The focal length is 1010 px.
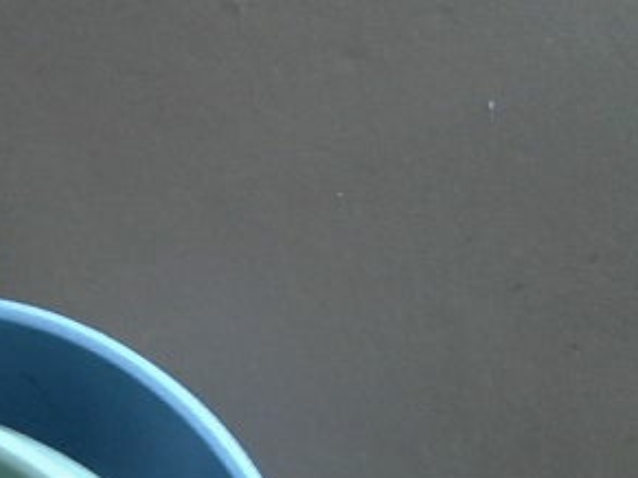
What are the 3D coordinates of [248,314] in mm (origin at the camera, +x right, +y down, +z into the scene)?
(-16, 17, 225)

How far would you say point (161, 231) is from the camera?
0.748ft

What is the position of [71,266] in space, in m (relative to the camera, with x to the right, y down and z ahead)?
(-0.057, 0.006, 0.229)

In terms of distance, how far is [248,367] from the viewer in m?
0.224

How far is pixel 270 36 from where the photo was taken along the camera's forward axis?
0.749ft

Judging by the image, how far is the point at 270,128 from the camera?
0.745 feet

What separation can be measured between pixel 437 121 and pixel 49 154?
0.088 meters

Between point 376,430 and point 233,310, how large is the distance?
4.1 cm

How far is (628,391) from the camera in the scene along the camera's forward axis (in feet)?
0.707

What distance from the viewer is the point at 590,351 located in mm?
217

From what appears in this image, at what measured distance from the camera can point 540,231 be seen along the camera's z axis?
0.720 ft

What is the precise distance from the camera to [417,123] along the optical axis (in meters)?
0.224

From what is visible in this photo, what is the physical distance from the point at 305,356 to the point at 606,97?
83mm

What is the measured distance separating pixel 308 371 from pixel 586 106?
81mm

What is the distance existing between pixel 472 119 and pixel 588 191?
2.8 cm

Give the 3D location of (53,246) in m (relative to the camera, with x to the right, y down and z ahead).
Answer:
(-0.061, 0.002, 0.230)

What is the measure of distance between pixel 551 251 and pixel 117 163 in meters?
0.097

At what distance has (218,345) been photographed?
0.225 metres
